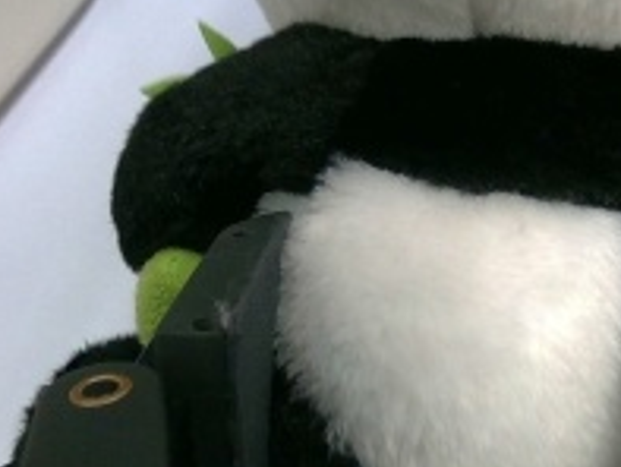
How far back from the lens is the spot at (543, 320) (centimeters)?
approximately 10.9 centimeters

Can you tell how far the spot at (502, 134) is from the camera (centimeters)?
approximately 12.3 centimeters

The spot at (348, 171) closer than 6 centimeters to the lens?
no

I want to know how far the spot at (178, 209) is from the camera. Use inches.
approximately 5.4 inches

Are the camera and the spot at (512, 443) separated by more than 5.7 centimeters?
yes

